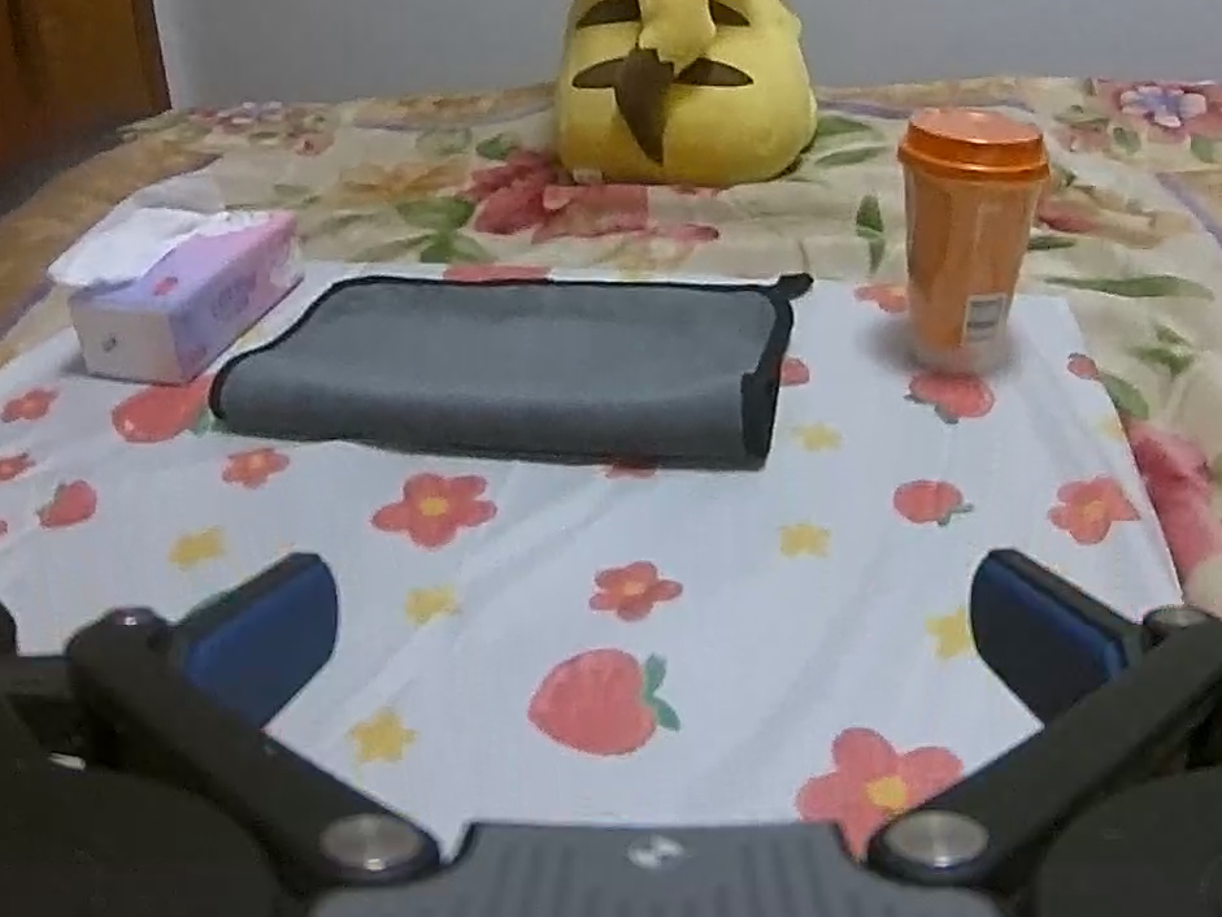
Prompt: How long is the orange cup at pixel 975,170 in reality?
1) 68 mm 2) 144 mm 3) 32 mm
Response: 2) 144 mm

Prompt: how far is it the orange cup at pixel 975,170 to the tissue box at pixel 152,329
1) 472 mm 2) 237 mm 3) 335 mm
Response: 1) 472 mm

